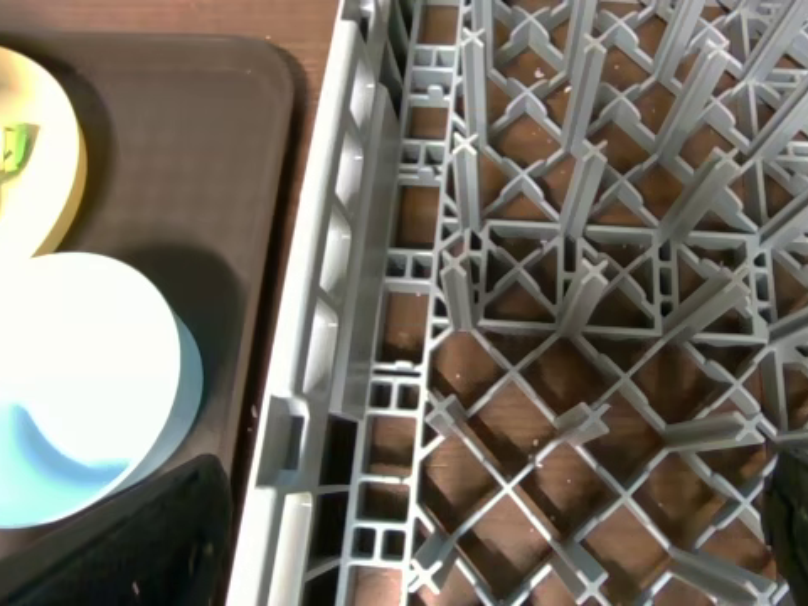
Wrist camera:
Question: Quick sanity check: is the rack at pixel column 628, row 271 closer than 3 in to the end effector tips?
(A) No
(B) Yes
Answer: (A) No

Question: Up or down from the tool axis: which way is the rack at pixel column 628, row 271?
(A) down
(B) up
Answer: (A) down

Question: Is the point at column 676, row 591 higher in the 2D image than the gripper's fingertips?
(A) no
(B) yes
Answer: (A) no

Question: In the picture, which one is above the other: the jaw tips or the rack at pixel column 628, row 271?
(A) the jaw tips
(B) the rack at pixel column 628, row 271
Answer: (B) the rack at pixel column 628, row 271

